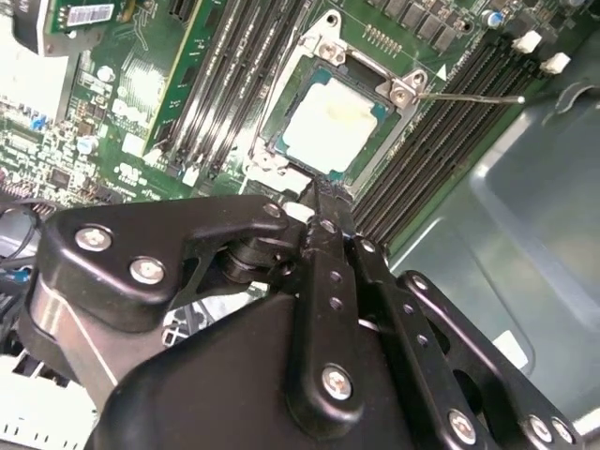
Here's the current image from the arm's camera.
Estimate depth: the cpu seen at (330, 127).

Roughly 20.7 cm from the viewpoint.

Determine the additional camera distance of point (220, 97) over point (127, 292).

Point (220, 97) is farther by 14.1 cm.

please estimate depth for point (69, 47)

About 14.9 cm from the camera.

